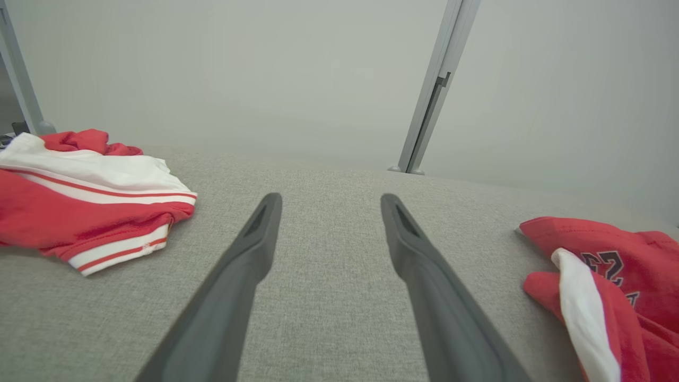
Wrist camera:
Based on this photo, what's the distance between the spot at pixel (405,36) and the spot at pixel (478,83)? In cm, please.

21.5 centimetres

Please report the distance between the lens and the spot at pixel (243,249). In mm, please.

75 millimetres

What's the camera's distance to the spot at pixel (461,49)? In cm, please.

58.2 centimetres

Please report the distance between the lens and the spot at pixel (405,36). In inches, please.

22.3 inches

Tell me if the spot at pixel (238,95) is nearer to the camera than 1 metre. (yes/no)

Yes

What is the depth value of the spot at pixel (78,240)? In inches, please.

7.3 inches

